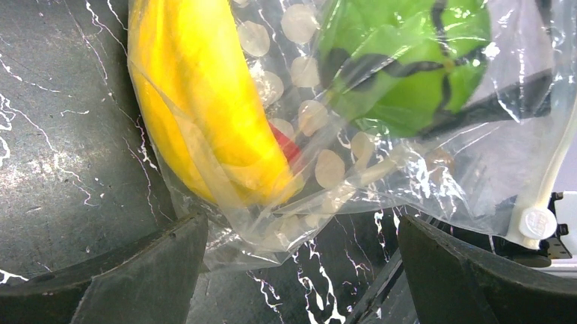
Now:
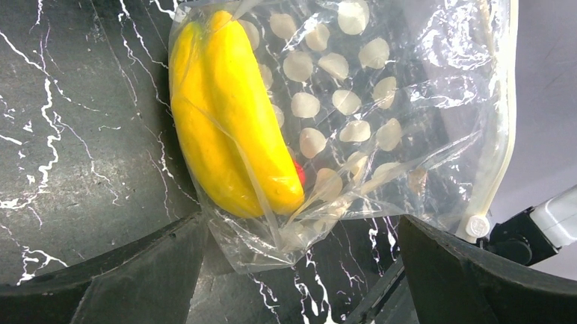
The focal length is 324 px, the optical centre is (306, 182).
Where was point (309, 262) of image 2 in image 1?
[313, 253]
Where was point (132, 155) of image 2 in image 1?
[105, 145]
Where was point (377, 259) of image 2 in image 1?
[382, 244]
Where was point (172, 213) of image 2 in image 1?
[157, 210]
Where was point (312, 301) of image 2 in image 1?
[317, 295]
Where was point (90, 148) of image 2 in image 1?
[51, 139]
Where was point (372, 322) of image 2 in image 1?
[378, 311]
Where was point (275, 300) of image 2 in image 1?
[277, 298]
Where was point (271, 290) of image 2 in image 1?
[273, 287]
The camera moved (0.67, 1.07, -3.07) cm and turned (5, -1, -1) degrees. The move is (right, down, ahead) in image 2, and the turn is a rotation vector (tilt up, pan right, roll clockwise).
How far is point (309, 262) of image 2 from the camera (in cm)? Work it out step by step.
Same point in image 1: (313, 253)
Lens distortion: small
Without the rotation = (313, 253) rotated by (-5, 1, 1) degrees = (317, 283)
Parallax in y = 283 − 262 = 21 px
Pixels from centre = 283 − 182 = 101 px
Depth = (focal length × move down − pixels from centre × move ahead) ÷ parallax = (324 × 1.07 − 101 × (-3.07)) ÷ 21 = (346.68 − (-310.07)) ÷ 21 = 656.75 ÷ 21 = 31.3 cm
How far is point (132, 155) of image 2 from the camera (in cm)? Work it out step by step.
Same point in image 1: (105, 145)
Lens distortion: small
Without the rotation = (105, 145) rotated by (-5, 1, 1) degrees = (114, 170)
Parallax in x = 114 − 132 = -18 px
Pixels from centre = 114 − 306 = -192 px
Depth = (focal length × move right − pixels from centre × move ahead) ÷ parallax = (324 × 0.67 − (-192) × (-3.07)) ÷ (-18) = (217.08 − 589.44) ÷ (-18) = -372.36 ÷ (-18) = 20.7 cm
